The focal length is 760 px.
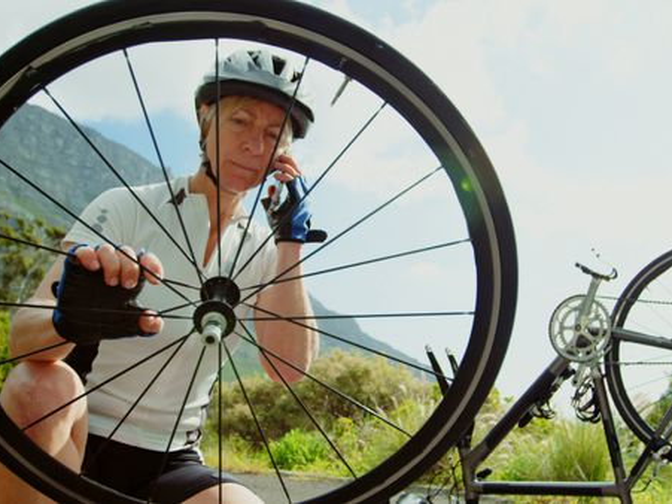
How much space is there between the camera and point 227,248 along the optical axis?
2.15 metres

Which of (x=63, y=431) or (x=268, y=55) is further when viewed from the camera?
(x=268, y=55)

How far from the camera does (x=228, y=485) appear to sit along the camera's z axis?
6.28 ft

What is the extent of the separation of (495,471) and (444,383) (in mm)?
3558

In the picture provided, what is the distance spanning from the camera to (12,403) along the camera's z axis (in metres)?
1.64

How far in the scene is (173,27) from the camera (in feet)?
4.60

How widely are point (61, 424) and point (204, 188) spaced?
0.77 metres

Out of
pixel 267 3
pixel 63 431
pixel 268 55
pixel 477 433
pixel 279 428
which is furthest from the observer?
pixel 279 428

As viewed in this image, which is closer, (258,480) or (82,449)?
(82,449)

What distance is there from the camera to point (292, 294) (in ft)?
6.60

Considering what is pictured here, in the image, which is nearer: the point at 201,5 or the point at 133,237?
the point at 201,5

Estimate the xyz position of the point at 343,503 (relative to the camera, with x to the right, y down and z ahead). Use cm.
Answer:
(2, 50, 152)

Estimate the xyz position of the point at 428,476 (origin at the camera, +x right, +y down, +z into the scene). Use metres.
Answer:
(0.61, 1.48, 5.01)

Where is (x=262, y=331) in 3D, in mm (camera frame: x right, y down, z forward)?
(-202, 221, 2106)

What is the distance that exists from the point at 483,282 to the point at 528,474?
4.11 m

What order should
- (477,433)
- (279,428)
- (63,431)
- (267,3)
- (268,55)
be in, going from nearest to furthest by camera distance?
(267,3) → (63,431) → (268,55) → (477,433) → (279,428)

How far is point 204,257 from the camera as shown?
2.13 meters

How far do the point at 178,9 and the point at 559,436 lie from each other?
4.37m

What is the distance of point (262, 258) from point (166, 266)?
28 centimetres

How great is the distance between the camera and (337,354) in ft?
34.1

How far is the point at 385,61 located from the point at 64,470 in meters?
1.03

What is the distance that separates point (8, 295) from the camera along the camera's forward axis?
128 ft

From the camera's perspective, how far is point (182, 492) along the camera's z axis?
187 cm
